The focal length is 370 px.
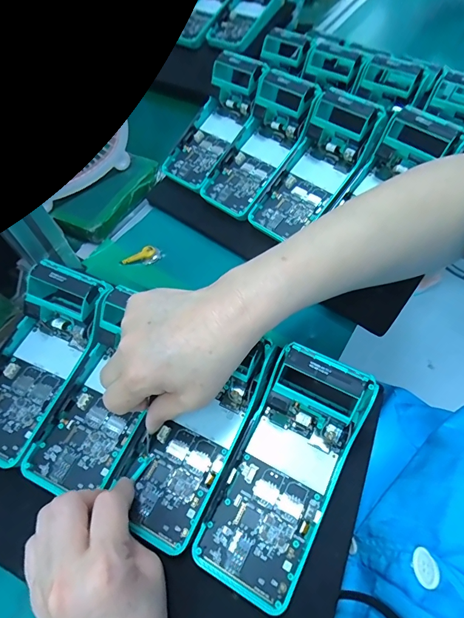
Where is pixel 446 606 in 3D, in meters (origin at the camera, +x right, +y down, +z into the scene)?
(0.112, 0.156, 0.191)

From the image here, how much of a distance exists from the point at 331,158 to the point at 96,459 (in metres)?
0.41

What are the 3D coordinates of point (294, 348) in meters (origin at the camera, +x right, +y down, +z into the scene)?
(0.049, 0.031, 0.289)

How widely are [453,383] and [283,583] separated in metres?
1.06

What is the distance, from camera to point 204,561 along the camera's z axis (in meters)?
0.26

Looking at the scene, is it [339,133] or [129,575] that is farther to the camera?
[339,133]

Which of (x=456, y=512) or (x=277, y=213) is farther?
(x=277, y=213)

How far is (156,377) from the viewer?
0.785 feet

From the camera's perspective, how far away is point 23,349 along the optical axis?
355 millimetres

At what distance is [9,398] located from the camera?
13.06 inches

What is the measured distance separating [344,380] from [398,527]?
0.351ft

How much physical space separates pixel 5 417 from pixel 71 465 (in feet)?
0.26

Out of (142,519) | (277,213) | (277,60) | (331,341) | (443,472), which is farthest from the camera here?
(277,60)

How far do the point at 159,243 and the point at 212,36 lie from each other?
0.43m

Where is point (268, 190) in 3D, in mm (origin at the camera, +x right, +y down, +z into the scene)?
(44, -143, 443)

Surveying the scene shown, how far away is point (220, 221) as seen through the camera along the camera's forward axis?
0.46 meters

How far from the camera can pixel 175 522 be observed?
0.28m

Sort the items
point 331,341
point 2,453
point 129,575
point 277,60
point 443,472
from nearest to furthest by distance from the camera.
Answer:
point 129,575 < point 443,472 < point 2,453 < point 331,341 < point 277,60

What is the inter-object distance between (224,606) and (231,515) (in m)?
0.06

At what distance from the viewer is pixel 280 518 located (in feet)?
0.89

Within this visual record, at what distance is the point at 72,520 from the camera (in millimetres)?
221

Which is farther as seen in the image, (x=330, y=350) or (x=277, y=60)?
(x=277, y=60)

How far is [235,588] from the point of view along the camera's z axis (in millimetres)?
248
